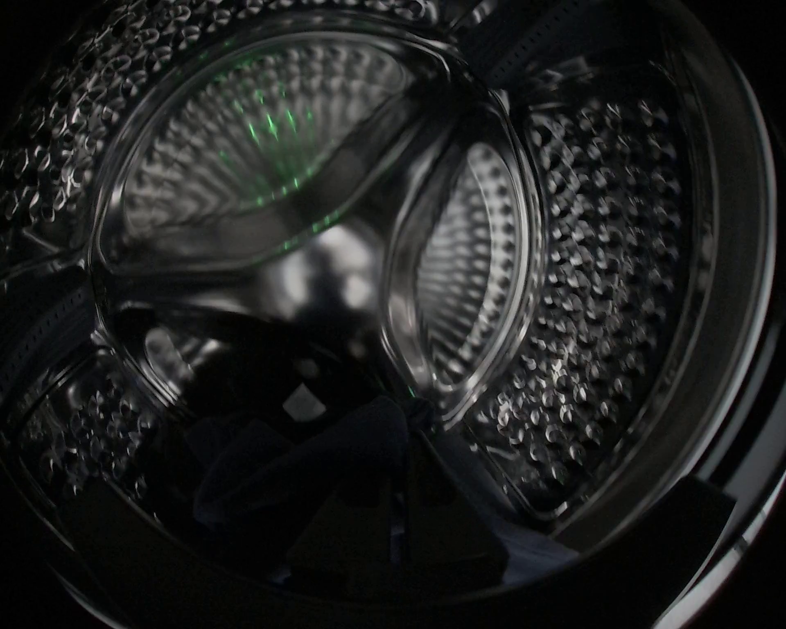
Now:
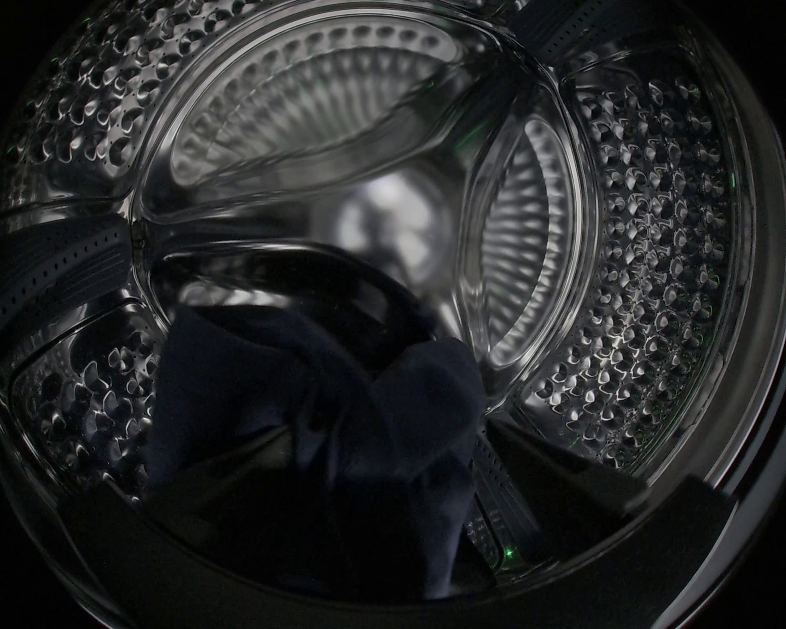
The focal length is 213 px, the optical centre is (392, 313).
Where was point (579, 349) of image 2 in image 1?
[524, 373]
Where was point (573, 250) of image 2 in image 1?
[520, 275]
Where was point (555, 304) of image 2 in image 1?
[502, 328]
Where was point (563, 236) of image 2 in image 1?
[511, 262]
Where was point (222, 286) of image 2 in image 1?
[180, 333]
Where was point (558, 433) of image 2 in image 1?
[505, 453]
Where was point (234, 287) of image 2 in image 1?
[190, 335]
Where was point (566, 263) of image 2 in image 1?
[513, 288]
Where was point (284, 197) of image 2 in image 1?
[225, 257]
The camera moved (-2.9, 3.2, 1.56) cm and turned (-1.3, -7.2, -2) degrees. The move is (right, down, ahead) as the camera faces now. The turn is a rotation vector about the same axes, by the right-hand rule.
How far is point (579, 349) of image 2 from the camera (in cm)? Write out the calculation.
Same point in image 1: (524, 373)
Lens distortion: too large to triangulate
Depth by eye ≈ 19.4 cm
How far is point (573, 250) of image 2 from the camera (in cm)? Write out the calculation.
Same point in image 1: (520, 275)
Lens distortion: too large to triangulate
Depth by eye ≈ 21.2 cm
